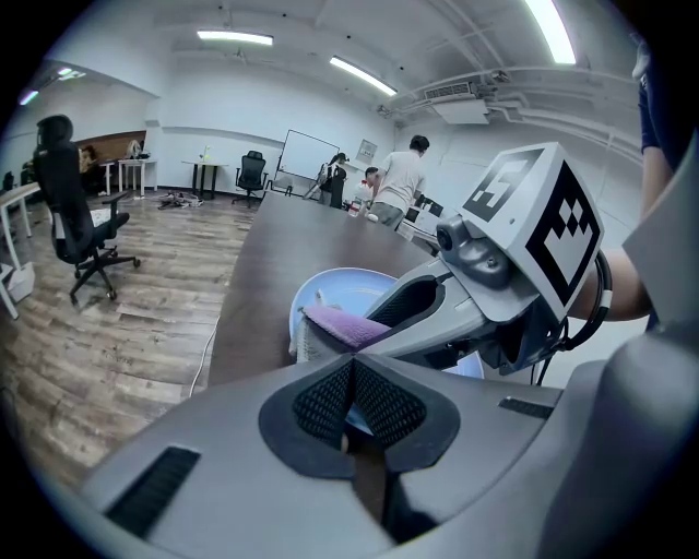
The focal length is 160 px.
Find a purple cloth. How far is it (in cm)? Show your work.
Pixel: (353, 331)
Edge pixels: (338, 339), (347, 313)
Apparent size = sqrt((347 - 338)**2 + (339 - 313)**2) = 28 px
True size ~ 2.2 cm
Distance = focal length * true size / apparent size = 160 * 2.2 / 28 = 12.6 cm
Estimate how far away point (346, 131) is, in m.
3.449
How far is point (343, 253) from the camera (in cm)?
41.7
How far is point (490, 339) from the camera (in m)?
0.087
